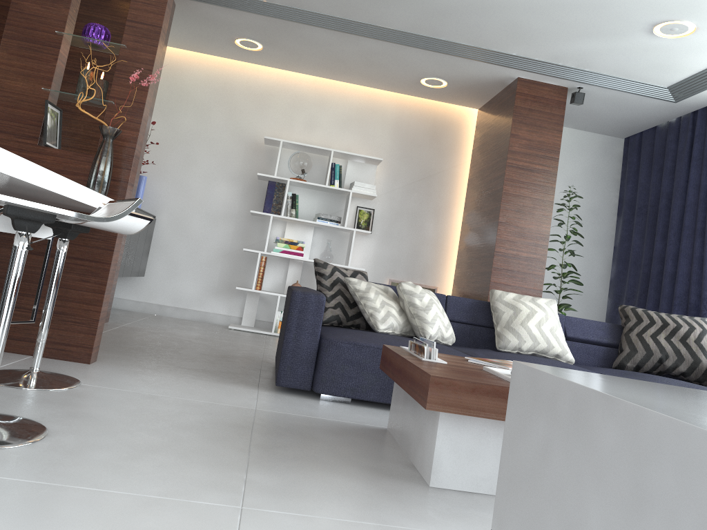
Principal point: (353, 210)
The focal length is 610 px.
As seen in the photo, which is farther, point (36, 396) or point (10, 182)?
point (36, 396)

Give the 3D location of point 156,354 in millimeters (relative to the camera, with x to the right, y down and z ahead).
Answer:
(-1122, 819, 3472)

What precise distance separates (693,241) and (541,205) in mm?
1299

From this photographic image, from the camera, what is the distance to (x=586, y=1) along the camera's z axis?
3830mm

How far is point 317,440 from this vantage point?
217 cm

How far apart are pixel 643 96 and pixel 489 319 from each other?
103 inches

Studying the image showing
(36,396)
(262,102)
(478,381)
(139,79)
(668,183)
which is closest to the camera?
(478,381)

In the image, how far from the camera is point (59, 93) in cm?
297

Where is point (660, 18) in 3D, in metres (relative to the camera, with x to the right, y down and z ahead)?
(1.95, -1.22, 3.88)

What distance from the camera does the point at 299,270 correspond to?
5.94 m

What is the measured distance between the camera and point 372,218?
20.0 feet

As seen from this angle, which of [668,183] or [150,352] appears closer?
[150,352]

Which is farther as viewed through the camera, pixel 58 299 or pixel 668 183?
pixel 668 183

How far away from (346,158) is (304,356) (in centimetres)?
334

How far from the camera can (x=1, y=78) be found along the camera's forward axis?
2945mm

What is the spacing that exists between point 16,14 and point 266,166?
10.5 feet

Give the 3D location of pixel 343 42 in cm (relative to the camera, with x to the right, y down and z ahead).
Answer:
(-8, -141, 511)

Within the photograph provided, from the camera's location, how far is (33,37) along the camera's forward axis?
2984mm

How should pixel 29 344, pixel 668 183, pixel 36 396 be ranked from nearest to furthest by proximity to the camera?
pixel 36 396
pixel 29 344
pixel 668 183

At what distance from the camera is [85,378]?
8.37 feet

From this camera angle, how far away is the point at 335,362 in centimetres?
292

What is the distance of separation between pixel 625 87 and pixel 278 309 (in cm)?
368

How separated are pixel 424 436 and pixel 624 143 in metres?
5.34
